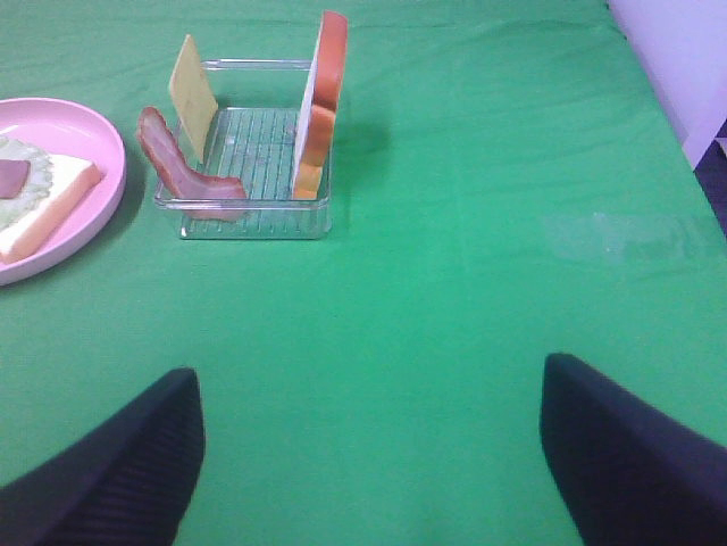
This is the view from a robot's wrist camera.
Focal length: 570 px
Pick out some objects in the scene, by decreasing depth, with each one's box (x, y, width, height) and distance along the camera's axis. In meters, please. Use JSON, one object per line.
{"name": "pink round tray", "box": [0, 98, 125, 188], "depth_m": 0.527}
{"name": "white bread slice", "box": [0, 154, 102, 110], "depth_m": 0.471}

